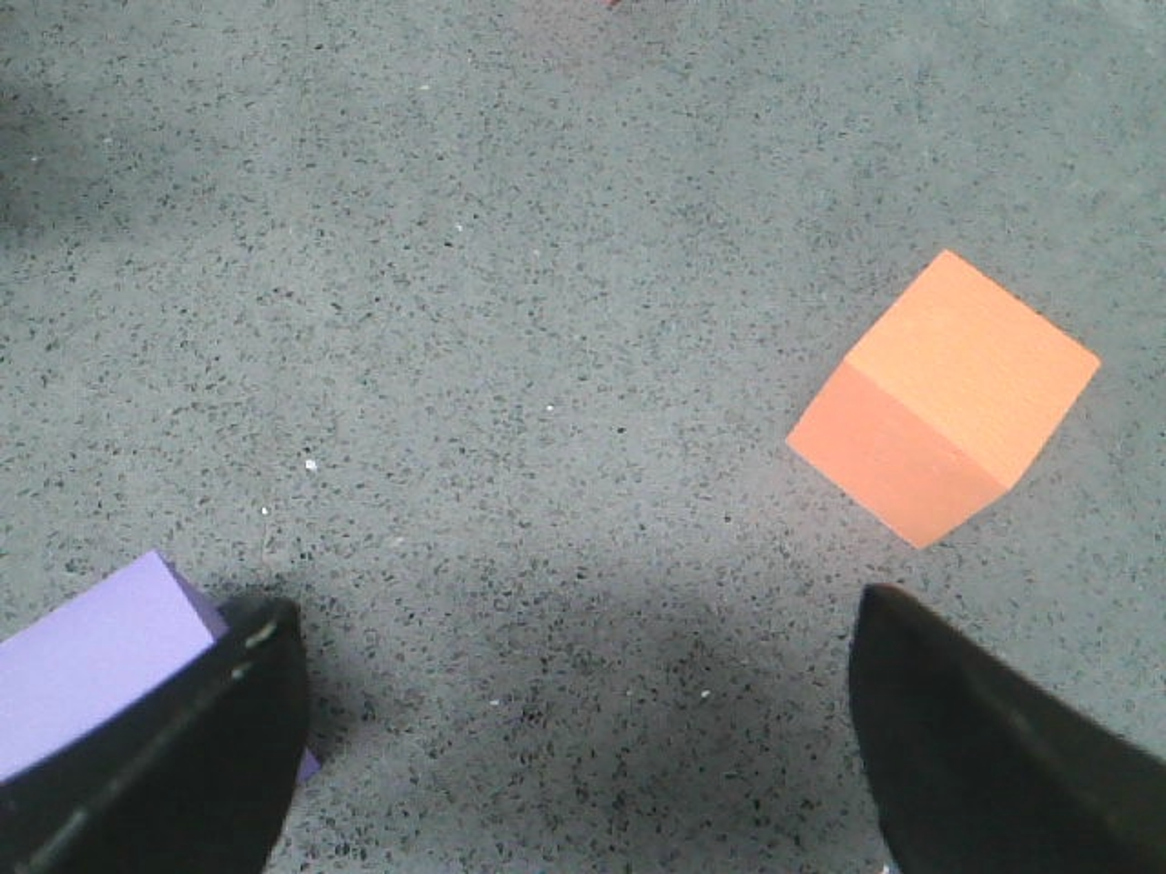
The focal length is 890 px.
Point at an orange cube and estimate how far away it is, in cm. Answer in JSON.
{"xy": [944, 401], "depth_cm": 26.9}
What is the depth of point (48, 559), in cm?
28.0
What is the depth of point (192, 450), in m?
0.300
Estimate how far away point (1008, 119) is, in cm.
41.0
